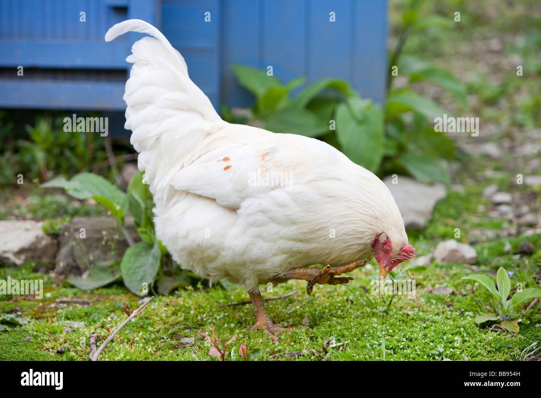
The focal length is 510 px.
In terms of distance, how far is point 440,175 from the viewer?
21.7ft

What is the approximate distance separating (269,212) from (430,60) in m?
9.30

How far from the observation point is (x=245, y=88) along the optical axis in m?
6.93

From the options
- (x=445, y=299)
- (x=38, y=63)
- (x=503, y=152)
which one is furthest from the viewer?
(x=503, y=152)

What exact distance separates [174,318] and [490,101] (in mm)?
8014

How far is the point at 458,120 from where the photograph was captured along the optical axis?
8961 mm

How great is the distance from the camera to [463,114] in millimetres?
9289

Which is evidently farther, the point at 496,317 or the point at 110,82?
the point at 110,82

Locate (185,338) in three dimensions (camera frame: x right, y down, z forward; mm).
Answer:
(-607, 1001, 3670)

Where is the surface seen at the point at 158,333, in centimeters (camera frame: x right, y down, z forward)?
(-81, 98, 373)

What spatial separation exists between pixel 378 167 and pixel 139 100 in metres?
3.47

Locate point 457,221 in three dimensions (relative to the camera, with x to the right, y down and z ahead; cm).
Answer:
(216, 26, 590)

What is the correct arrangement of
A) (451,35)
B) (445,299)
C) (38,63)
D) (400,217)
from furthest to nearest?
(451,35), (38,63), (445,299), (400,217)

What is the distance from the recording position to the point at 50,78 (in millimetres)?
6293

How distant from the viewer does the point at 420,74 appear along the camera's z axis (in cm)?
710

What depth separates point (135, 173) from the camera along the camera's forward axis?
4633 millimetres

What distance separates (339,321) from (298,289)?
0.79m

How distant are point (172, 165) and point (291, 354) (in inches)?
62.1

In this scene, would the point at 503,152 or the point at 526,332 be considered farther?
the point at 503,152

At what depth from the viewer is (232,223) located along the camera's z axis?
334 centimetres

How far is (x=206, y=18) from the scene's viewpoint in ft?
20.6

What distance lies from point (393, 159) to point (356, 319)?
3.58m
